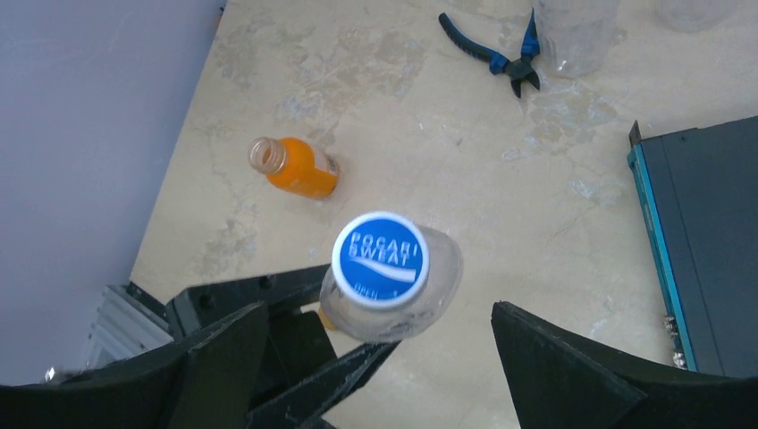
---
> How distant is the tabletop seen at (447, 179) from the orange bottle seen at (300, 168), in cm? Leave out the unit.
16.9
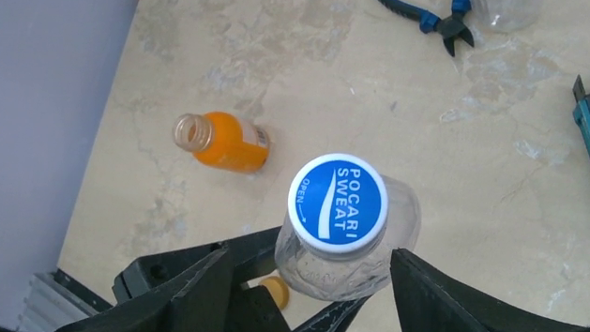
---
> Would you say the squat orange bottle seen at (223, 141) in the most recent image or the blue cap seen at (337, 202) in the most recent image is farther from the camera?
squat orange bottle
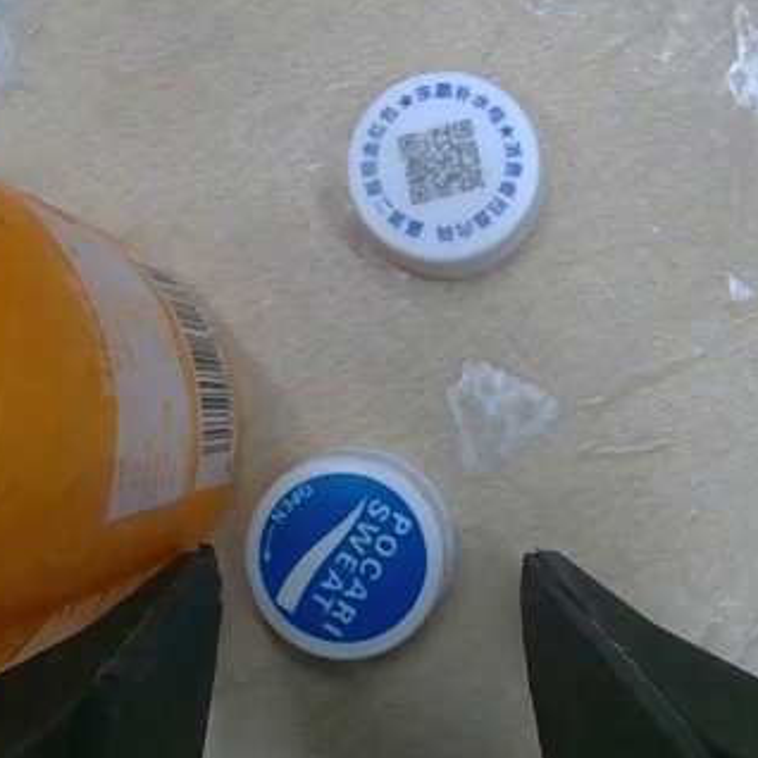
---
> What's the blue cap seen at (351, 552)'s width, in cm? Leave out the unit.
2.9
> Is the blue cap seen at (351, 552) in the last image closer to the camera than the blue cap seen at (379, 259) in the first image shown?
Nope
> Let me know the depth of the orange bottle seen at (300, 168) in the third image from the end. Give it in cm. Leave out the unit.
43.9
